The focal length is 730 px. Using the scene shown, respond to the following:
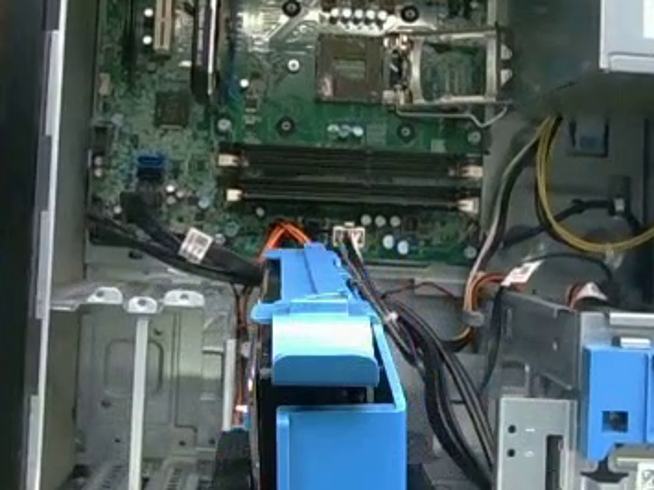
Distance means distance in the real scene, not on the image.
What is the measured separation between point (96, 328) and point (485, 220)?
25.3 cm

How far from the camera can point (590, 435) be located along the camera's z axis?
1.029 feet

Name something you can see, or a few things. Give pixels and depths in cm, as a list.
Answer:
- disk (330, 435): 11.7 cm

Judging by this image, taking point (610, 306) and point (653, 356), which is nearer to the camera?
point (653, 356)

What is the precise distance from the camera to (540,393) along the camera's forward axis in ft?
1.175

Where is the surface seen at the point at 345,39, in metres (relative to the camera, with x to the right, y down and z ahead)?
(0.011, -0.129, 0.451)

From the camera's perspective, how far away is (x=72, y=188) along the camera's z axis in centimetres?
40.7

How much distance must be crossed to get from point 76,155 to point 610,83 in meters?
0.285

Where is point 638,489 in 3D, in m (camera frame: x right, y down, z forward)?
(0.130, 0.102, 0.325)

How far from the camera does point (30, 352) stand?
0.294 metres

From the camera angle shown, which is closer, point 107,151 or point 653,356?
point 653,356

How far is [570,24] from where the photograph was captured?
355 mm

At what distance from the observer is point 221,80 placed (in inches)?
16.81

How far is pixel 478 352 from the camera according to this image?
1.438ft

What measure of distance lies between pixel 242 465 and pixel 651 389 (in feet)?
0.782

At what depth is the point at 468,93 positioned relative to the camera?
0.455 meters

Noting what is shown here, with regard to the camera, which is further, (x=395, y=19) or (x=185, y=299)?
(x=395, y=19)

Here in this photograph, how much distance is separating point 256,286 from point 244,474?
27.2 centimetres
